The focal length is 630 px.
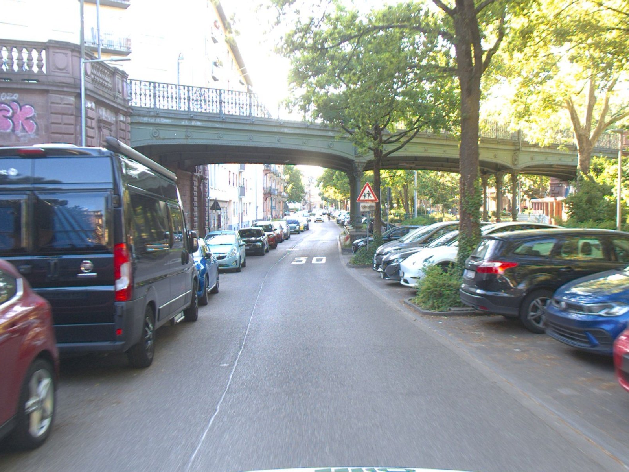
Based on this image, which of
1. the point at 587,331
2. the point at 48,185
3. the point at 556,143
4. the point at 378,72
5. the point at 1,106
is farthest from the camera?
the point at 556,143

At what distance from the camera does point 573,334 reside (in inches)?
292

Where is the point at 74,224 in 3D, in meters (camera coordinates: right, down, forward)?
(-2.55, -0.12, 6.80)

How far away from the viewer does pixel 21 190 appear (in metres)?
6.76

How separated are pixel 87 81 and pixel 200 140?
7191 mm

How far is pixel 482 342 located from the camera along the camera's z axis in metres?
8.62

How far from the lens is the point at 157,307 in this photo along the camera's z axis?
815 cm

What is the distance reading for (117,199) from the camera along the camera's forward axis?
22.0 feet

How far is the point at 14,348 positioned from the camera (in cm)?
436

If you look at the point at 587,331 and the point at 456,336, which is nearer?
the point at 587,331

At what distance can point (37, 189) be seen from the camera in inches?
269

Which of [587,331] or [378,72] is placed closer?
[587,331]

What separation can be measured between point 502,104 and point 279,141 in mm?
10955

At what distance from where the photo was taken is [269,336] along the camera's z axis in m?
9.42

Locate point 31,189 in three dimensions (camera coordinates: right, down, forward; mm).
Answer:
(-2983, -468, 6770)

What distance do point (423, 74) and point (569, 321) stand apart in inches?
216

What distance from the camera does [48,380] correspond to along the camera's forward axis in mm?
4924

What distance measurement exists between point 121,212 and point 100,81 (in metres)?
20.0

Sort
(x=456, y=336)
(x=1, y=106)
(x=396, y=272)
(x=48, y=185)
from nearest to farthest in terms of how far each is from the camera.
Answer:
(x=48, y=185)
(x=456, y=336)
(x=396, y=272)
(x=1, y=106)

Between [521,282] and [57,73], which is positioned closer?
[521,282]

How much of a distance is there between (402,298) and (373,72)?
471cm

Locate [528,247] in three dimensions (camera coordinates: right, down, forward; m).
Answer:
(3.68, 0.18, 10.84)

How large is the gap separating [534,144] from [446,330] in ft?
122
